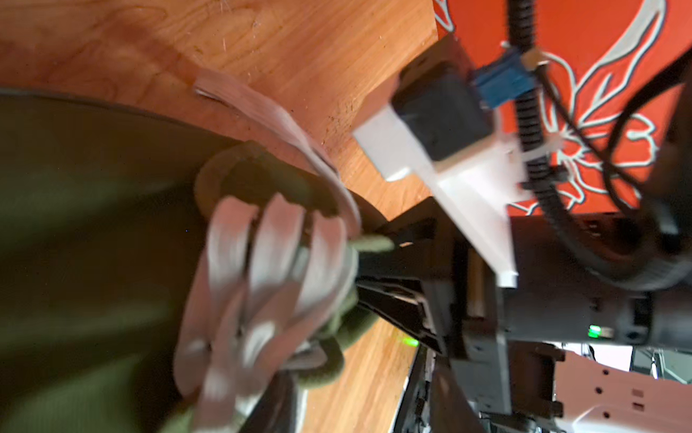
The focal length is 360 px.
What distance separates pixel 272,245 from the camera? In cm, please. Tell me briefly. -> Roughly 9.0 centimeters from the viewpoint.
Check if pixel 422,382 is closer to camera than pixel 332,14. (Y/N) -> N
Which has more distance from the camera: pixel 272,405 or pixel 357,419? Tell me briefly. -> Farther: pixel 357,419
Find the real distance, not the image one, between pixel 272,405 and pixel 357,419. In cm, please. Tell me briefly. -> Close to 26.0 centimeters.
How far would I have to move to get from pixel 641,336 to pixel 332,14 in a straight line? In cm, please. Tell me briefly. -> Estimated: 24.9 centimeters.
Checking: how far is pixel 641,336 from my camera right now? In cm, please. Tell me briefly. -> 16.0 centimeters, roughly.
